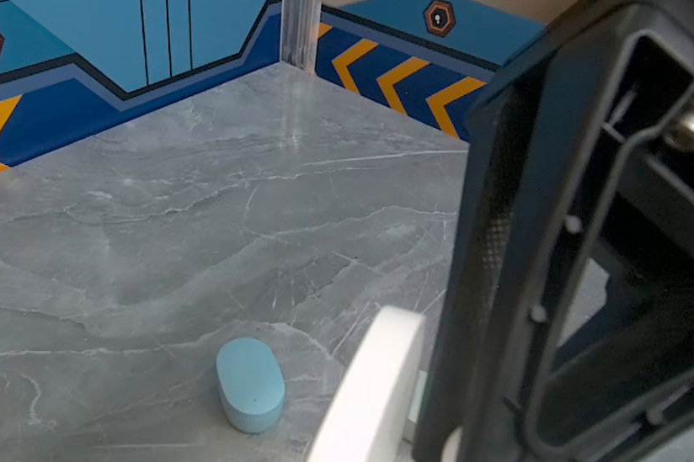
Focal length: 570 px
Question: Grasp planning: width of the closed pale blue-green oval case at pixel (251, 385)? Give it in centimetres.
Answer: The closed pale blue-green oval case at pixel (251, 385): about 4.2 centimetres.

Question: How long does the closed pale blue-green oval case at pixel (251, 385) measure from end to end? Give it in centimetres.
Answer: 6.0 centimetres or so.

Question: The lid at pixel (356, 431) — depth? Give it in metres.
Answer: Its depth is about 0.086 metres.

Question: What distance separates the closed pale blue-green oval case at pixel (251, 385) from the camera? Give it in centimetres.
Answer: Looks like 36.5 centimetres.

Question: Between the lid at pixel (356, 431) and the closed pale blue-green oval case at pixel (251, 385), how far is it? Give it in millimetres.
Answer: approx 293 millimetres

